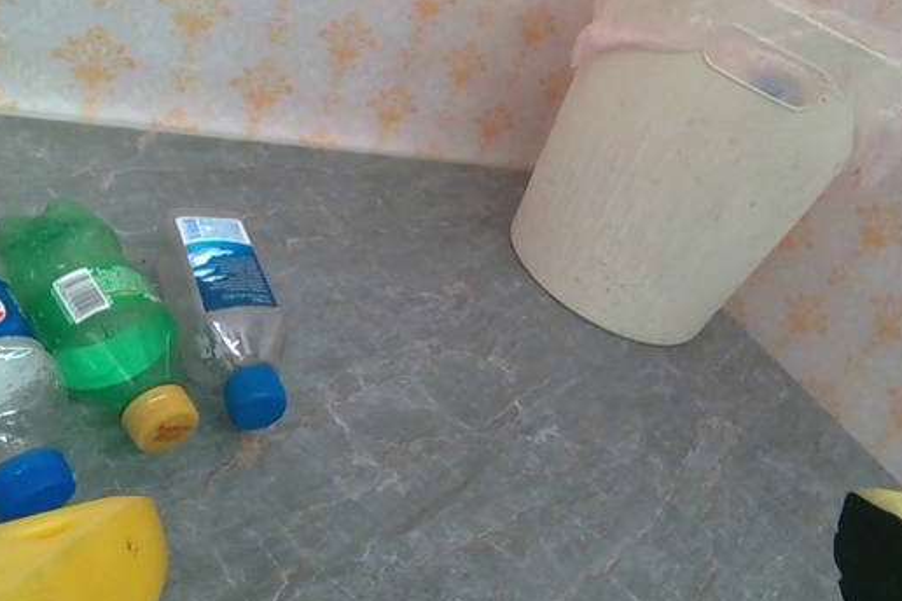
Please state which is bigger in real life, the green bottle at (97,313) or the yellow cap at (163,414). Return JSON.

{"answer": "green bottle"}

If the robot picked up the blue-capped bottle at (217,290), would it need to carry it left or right to reach the blue cap at (34,483)? Return JSON.

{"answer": "left"}

In this photo, which way must the green bottle at (97,313) travel vertically to reach the yellow cap at (163,414): up or down? Return JSON.

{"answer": "down"}

The gripper's maximum opening is 10 cm. Is the blue-capped bottle at (217,290) too wide to go between the fingers? Return JSON.

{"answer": false}

